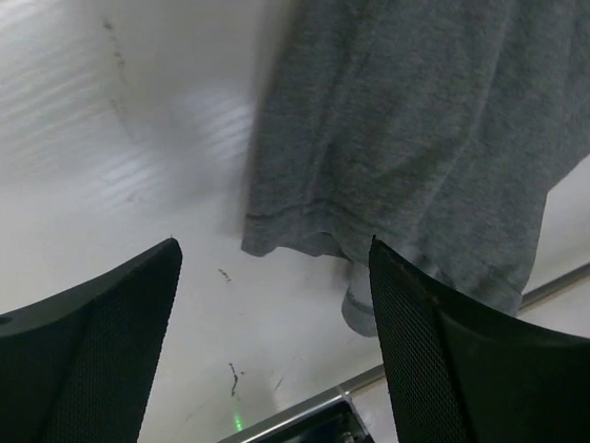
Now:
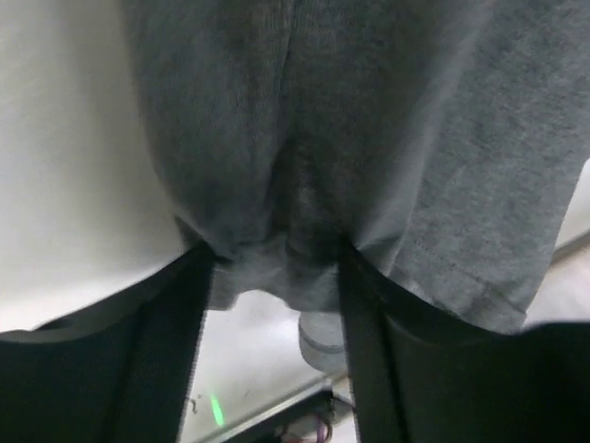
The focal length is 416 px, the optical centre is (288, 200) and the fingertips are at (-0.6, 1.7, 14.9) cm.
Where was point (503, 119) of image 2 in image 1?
[499, 123]
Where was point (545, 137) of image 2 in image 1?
[526, 137]
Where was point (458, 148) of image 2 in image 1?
[471, 146]
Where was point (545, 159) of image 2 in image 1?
[527, 155]
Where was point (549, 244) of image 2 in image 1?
[534, 230]
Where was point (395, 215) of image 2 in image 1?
[423, 202]
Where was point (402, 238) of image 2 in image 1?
[427, 226]
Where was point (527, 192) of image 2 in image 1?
[517, 183]
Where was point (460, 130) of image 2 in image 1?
[473, 133]
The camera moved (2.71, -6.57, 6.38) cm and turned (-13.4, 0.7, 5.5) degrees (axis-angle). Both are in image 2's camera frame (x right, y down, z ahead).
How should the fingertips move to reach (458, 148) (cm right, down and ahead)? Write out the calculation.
Match in image 1: (471, 146)
Lens distortion: small
With the camera's turn undone = (471, 146) rotated by (13.4, -0.7, -5.5) degrees = (466, 24)
Parallax in y = 24 - 148 = -124 px
Pixels from centre = 24 - 200 = -176 px
Depth = (focal length × move down - pixels from centre × move ahead) / parallax = (416 × (-6.57) - (-176) × 6.38) / (-124) = (-2733.12 - (-1122.88)) / (-124) = -1610.24 / (-124) = 13.0 cm
Right of the camera = (x - centre x) × depth / focal length = (458 - 288) × 13.0 / 416 = 5.3 cm
Down from the camera = (y - centre y) × depth / focal length = (148 - 200) × 13.0 / 416 = -1.6 cm
Offset = (right, down, depth) - fingertips = (5.3, -1.6, 13.0) - (-0.6, 1.7, 14.9) = (5.9, -3.3, -1.9) cm
Between the fingers? no
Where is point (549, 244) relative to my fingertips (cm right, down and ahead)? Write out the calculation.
Match in image 1: (534, 230)
Lens distortion: small
With the camera's turn undone = (534, 230) rotated by (13.4, -0.7, -5.5) degrees = (528, 108)
Parallax in y = 108 - 244 = -136 px
Pixels from centre = 108 - 200 = -92 px
Depth = (focal length × move down - pixels from centre × move ahead) / parallax = (416 × (-6.57) - (-92) × 6.38) / (-136) = (-2733.12 - (-586.96)) / (-136) = -2146.16 / (-136) = 15.8 cm
Right of the camera ≈ 10.1 cm
Down from the camera ≈ 1.7 cm
Offset = (right, down, depth) - fingertips = (10.1, 1.7, 15.8) - (-0.6, 1.7, 14.9) = (10.7, 0.0, 0.9) cm
Between the fingers? no
